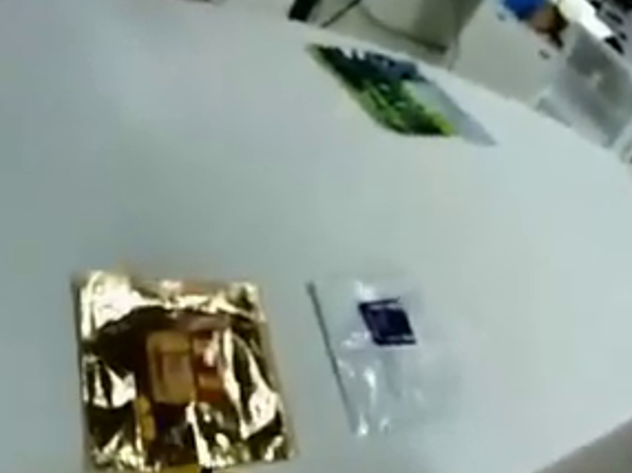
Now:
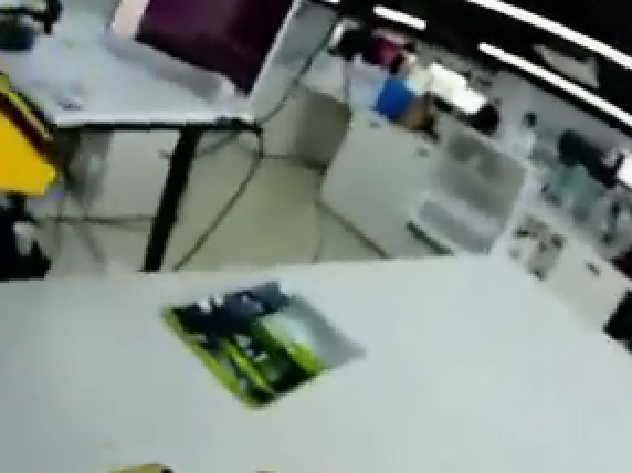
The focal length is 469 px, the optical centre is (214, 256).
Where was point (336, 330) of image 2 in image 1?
[470, 117]
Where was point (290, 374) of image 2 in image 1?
[426, 126]
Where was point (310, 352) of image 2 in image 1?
[445, 119]
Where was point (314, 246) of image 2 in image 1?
hidden
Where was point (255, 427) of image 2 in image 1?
[395, 149]
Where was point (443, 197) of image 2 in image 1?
[559, 100]
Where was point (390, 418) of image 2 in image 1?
[517, 200]
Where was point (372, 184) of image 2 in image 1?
[490, 70]
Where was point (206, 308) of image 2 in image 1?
[349, 55]
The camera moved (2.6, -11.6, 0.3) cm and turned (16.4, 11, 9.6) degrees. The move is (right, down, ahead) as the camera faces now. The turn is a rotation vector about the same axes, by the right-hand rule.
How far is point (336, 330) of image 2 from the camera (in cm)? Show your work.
Same point in image 1: (470, 117)
Lens distortion: too large to triangulate
Estimated depth ~ 44.6 cm
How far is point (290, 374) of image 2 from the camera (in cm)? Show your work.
Same point in image 1: (426, 126)
Lens distortion: too large to triangulate
Estimated depth ~ 36.6 cm
